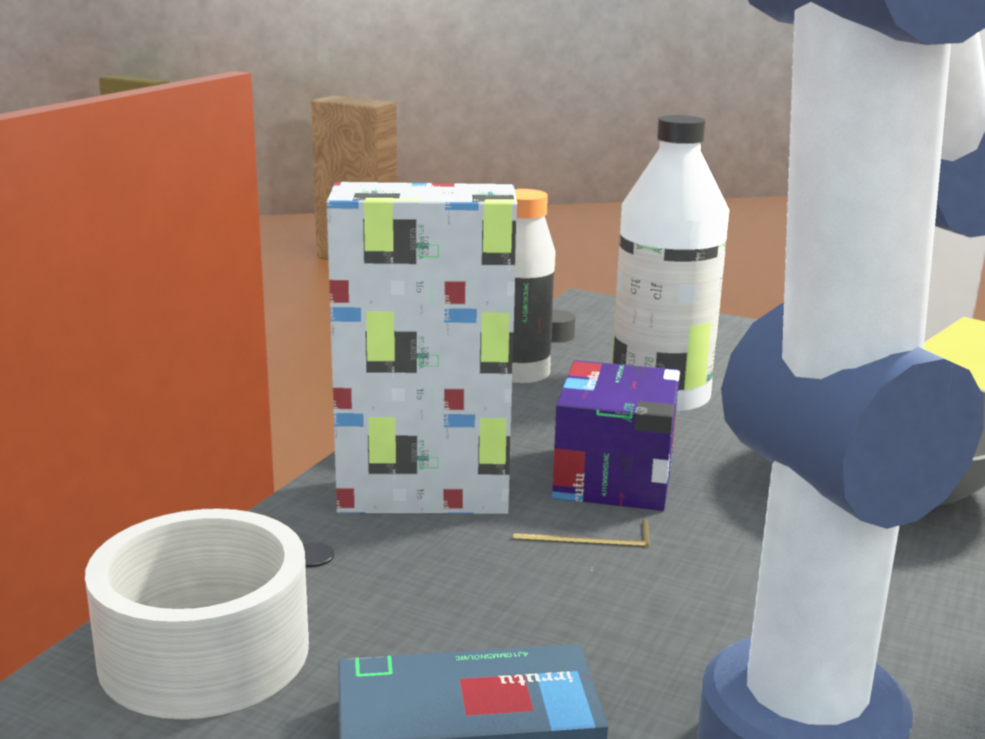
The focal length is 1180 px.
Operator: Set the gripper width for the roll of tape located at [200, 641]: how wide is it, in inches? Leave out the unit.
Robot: 3.5
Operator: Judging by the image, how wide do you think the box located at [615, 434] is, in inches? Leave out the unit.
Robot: 2.6
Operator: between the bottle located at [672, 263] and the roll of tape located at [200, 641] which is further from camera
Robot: bottle
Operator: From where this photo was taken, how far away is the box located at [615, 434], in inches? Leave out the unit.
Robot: 25.7
